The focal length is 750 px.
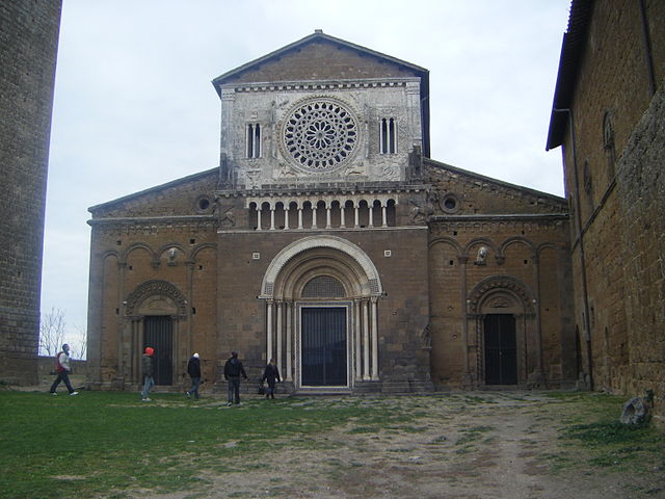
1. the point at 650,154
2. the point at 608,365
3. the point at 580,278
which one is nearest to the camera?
the point at 650,154

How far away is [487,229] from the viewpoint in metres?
29.5

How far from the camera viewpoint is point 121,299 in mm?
30359

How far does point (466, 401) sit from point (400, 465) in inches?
437

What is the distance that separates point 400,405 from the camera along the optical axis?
22188 mm

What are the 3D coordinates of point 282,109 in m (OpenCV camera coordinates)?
(-2.04, -5.65, 30.31)

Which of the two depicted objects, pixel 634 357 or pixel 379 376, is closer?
pixel 634 357

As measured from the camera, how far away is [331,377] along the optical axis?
95.0 ft

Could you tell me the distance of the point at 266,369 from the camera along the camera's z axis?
25844 mm

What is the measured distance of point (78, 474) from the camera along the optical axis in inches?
436

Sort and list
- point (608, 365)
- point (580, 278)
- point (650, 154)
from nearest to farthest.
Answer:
point (650, 154), point (608, 365), point (580, 278)

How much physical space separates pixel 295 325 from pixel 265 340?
1.49 m

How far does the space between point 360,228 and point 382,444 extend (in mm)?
14788

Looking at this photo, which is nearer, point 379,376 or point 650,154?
point 650,154

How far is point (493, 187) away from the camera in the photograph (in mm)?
29891

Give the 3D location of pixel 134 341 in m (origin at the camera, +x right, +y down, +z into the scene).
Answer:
(-7.94, 3.69, 30.08)

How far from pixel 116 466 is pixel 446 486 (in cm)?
511

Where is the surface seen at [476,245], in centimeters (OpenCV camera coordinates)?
(567, -14, 2953)

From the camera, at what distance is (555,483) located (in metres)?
10.4

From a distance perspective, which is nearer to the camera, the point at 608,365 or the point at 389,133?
the point at 608,365

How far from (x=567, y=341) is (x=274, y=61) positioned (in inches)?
632

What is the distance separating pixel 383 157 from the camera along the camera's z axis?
29.5 m

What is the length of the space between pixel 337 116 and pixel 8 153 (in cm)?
1273
